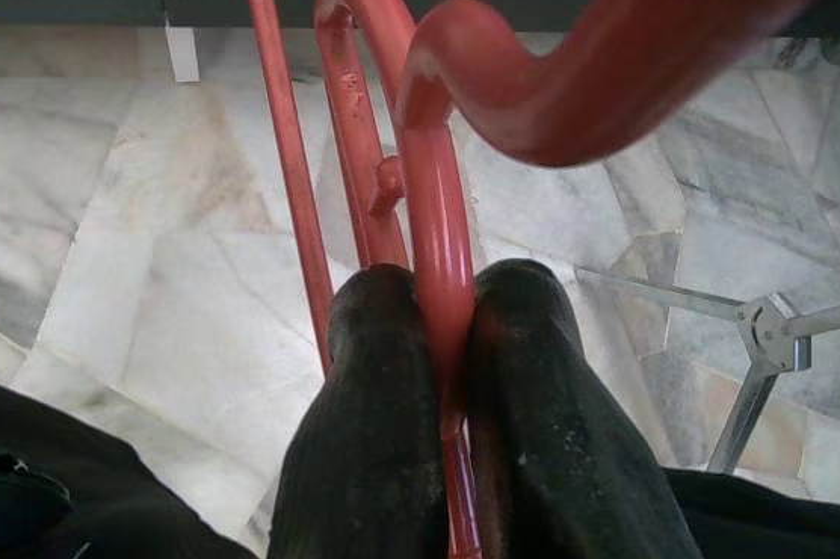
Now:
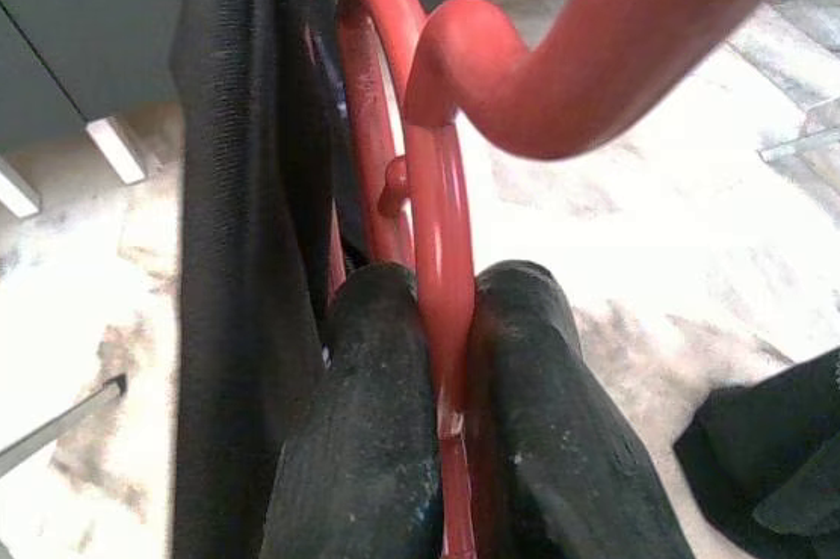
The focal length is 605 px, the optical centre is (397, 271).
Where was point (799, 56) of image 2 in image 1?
[651, 177]
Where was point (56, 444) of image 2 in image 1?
out of view
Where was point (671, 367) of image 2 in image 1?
hidden
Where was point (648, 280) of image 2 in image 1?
hidden
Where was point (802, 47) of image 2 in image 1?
[657, 169]
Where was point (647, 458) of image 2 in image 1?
on the gripper
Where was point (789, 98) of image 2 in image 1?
[624, 219]
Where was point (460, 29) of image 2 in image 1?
moved
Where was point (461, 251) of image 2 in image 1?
moved
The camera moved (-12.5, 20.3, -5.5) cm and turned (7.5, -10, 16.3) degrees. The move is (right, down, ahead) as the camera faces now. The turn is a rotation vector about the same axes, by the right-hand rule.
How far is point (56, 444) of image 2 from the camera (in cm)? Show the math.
Match in image 1: out of view, so can't triangulate
Depth by eye ≈ 81.0 cm
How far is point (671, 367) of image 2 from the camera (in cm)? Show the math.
Match in image 1: hidden, so can't triangulate
Depth by eye ≈ 79.2 cm
